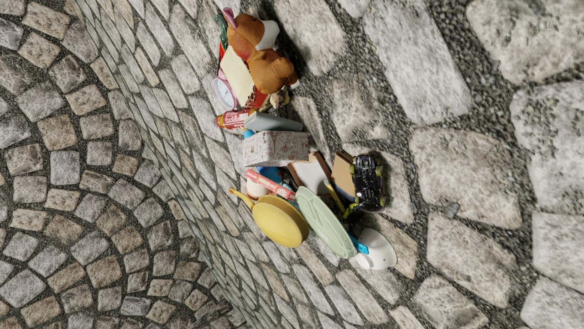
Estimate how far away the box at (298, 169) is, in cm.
112.6
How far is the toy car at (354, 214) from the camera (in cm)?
104.8
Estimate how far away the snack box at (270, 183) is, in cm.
123.9
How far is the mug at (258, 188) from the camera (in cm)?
141.2
